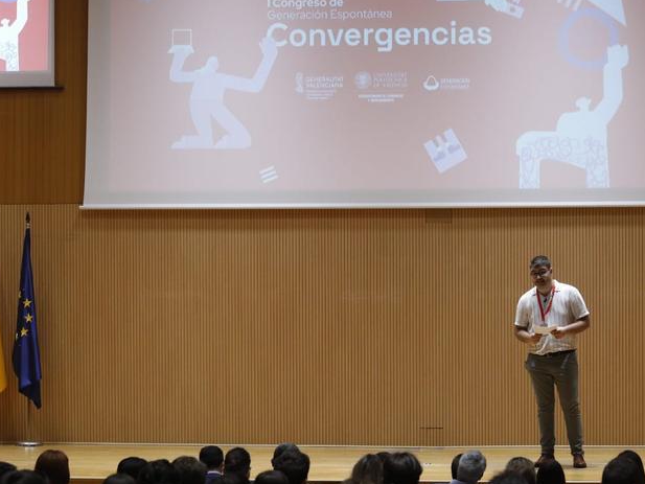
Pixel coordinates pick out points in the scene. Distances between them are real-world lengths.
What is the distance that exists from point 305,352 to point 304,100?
2.19 m

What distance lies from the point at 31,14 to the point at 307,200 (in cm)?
298

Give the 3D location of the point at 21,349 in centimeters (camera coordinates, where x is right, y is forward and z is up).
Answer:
(-258, 1042, -92)

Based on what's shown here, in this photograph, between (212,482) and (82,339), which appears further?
(82,339)

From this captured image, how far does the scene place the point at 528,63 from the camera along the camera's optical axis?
10.2 m

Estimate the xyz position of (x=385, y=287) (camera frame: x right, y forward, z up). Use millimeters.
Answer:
(544, 10326, -398)

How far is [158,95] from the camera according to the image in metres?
10.5

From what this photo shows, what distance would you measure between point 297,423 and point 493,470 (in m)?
2.26

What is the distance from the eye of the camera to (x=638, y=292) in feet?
33.1

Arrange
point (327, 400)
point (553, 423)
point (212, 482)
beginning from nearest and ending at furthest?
point (212, 482) → point (553, 423) → point (327, 400)

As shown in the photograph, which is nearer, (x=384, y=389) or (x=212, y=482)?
(x=212, y=482)

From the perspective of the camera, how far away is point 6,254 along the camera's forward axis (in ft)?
35.4

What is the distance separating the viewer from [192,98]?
34.5 ft

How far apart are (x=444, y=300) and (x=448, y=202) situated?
851mm

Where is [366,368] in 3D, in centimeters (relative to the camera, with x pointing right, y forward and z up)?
(38, 1032, -109)

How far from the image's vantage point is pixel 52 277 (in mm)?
10710

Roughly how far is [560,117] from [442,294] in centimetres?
182

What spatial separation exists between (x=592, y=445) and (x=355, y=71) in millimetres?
3784

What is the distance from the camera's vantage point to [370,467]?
18.2ft

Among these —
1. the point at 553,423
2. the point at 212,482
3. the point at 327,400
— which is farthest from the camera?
the point at 327,400

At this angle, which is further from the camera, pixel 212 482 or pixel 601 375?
pixel 601 375

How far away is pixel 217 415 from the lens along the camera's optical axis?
1044cm

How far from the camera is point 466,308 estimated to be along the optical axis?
10247mm
